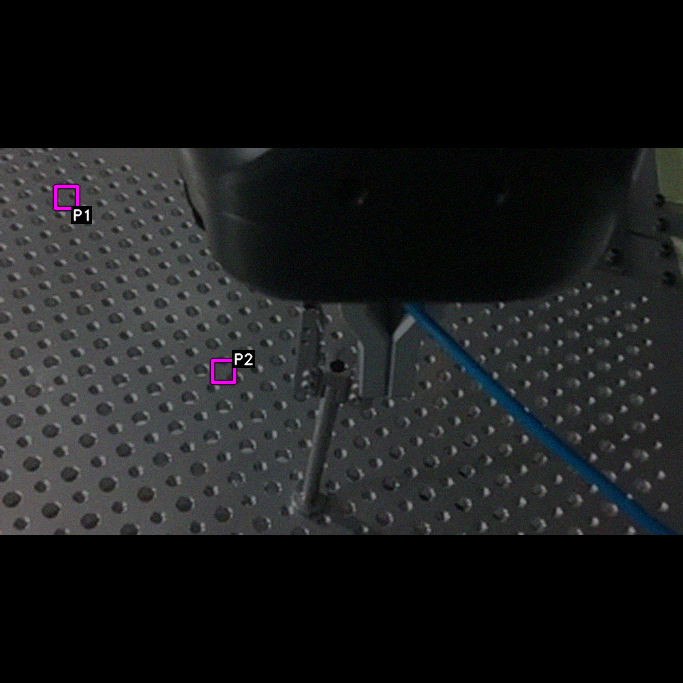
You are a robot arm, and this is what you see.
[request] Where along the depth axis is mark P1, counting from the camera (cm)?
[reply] 44.2 centimeters.
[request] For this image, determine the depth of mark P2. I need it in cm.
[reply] 37.4 centimeters.
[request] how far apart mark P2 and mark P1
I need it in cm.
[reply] 17.9 centimeters.
